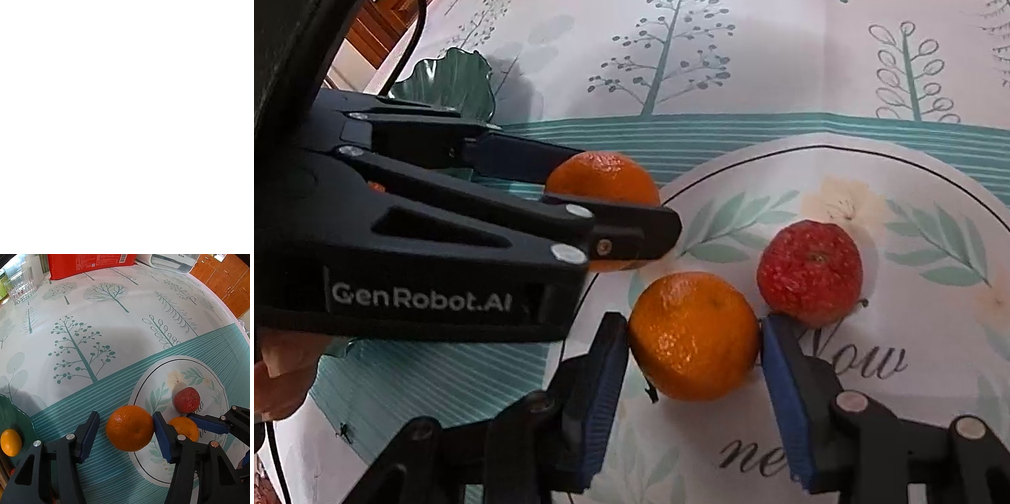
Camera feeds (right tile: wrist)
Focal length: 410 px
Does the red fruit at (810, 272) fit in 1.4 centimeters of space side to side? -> No
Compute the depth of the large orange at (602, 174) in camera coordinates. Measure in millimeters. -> 141 millimeters
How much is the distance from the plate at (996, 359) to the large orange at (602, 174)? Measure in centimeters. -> 15.2 centimeters
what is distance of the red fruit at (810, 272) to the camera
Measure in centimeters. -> 11.4 centimeters
